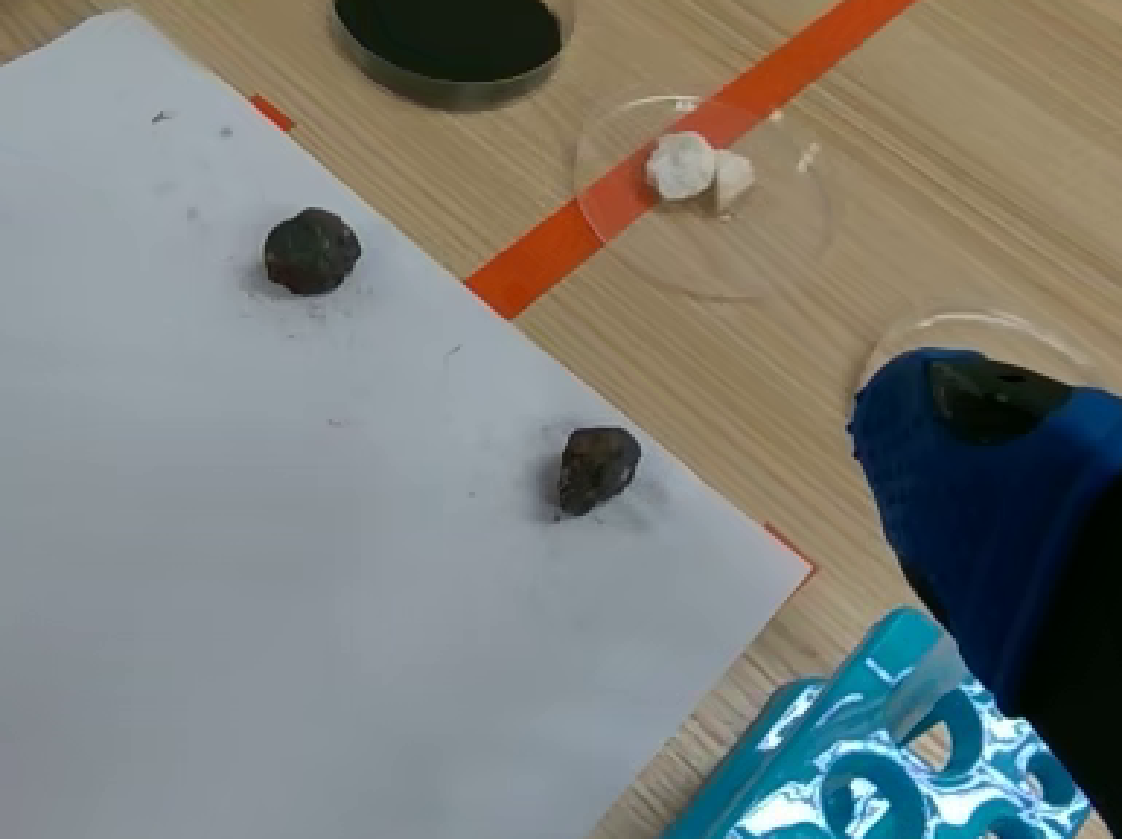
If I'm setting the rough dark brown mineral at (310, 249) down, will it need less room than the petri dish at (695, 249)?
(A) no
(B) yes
B

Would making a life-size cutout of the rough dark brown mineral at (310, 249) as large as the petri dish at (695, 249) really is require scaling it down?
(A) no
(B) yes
A

